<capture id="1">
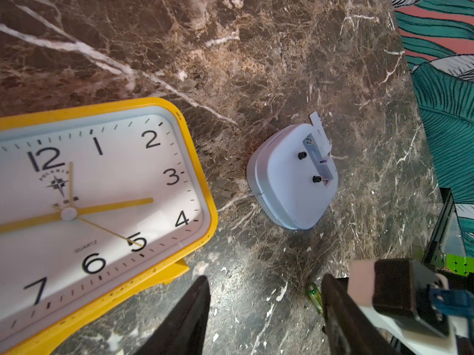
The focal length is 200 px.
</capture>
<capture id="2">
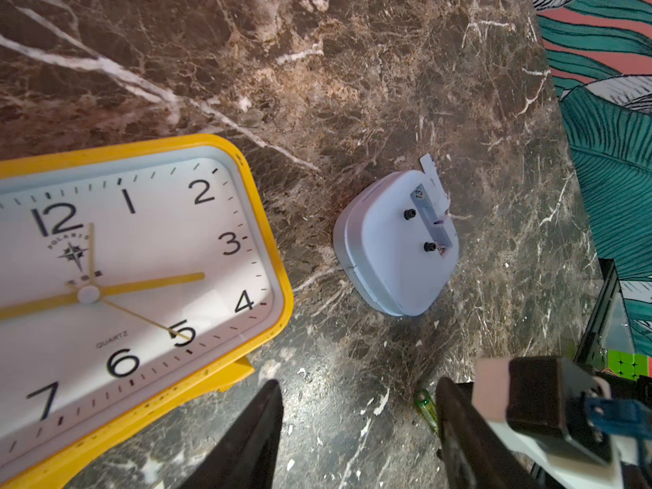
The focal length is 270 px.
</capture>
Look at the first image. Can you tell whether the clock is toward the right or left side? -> left
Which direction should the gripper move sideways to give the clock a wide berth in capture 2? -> right
